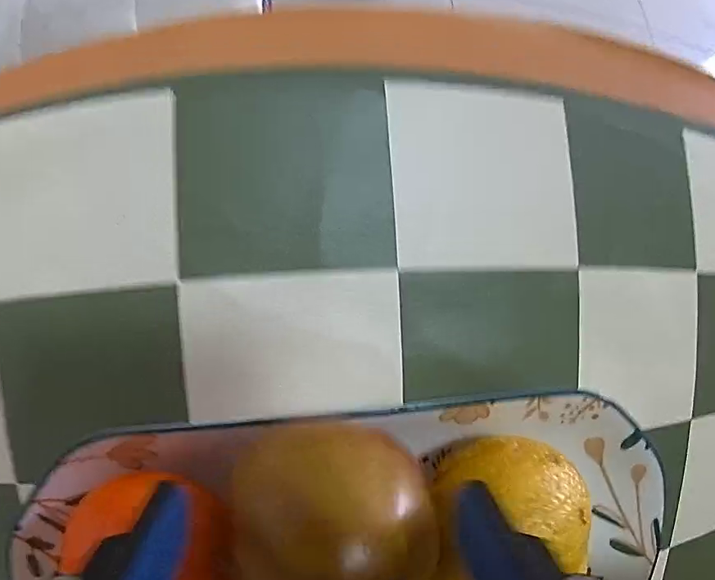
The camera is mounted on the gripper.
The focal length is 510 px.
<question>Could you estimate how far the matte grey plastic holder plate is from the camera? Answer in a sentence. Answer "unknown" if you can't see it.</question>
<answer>unknown</answer>
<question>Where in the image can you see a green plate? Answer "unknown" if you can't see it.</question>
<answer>unknown</answer>
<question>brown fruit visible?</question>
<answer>yes</answer>
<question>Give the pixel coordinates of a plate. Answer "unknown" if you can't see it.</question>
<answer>(x=622, y=478)</answer>
